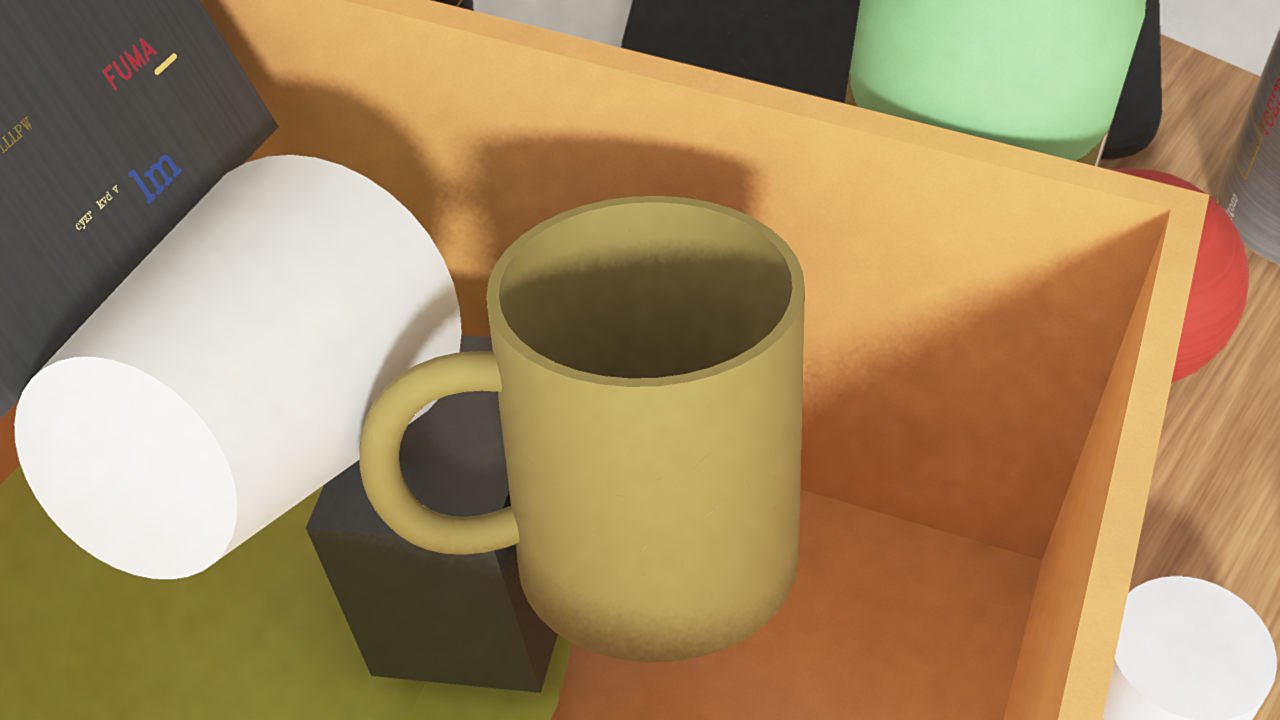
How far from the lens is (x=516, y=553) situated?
492mm

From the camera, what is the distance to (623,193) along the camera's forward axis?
0.52 metres

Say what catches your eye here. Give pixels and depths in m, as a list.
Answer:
- cup (234, 366): 0.407 m
- mug (627, 463): 0.416 m

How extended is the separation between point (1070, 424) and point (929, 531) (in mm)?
79

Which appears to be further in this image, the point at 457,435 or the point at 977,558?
the point at 977,558

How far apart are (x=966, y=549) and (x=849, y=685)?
0.07 meters

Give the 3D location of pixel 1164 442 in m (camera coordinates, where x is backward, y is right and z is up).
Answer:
(-0.619, 0.183, -0.029)

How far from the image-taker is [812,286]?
1.712 feet

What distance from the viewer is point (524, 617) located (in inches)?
19.78

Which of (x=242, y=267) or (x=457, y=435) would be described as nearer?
(x=242, y=267)

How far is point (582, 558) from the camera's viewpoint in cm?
44.2

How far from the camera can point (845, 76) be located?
71.8 cm

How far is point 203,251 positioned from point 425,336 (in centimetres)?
6.2

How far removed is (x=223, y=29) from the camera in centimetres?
52.4

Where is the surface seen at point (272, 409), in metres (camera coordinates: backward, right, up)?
(-0.412, -0.085, -0.011)

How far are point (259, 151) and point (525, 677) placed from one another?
186mm

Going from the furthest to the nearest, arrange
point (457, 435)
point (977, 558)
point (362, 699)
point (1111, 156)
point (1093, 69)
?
point (1111, 156) → point (977, 558) → point (362, 699) → point (457, 435) → point (1093, 69)

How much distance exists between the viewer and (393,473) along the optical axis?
17.38 inches
